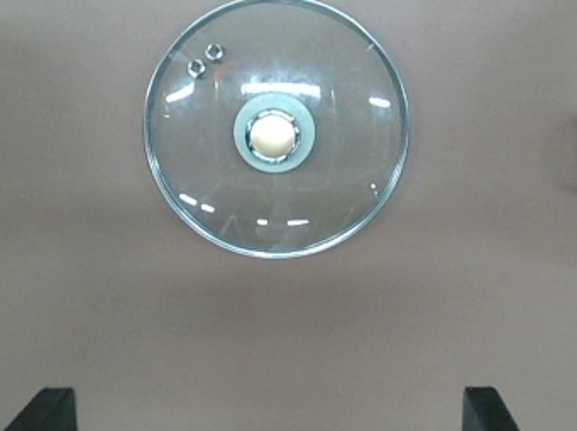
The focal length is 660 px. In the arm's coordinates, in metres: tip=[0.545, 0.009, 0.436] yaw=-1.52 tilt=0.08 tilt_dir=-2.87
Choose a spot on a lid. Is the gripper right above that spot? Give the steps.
Lid: at (276, 129)
Going straight down, the gripper lands at: (292, 146)
Error right in the image ≈ -0.013 m
Error up in the image ≈ 0.017 m
Image right, in the arm's axes = (cos(yaw), sin(yaw)) = (cos(-1.52), sin(-1.52)) = (0.051, -0.999)
Image up, in the arm's axes = (-sin(yaw), cos(yaw)) = (0.999, 0.051)
Move = error right × image right + error up × image up = -0.013 × (0.051, -0.999) + 0.017 × (0.999, 0.051) = (0.016, 0.014) m
Goal = tip + move = (0.545, 0.009) + (0.016, 0.014) = (0.561, 0.023) m
Distance to move = √(0.016² + 0.014²) = 0.021 m
Lined up (within 0.02 m)? 0.021 ≥ 0.02, so no
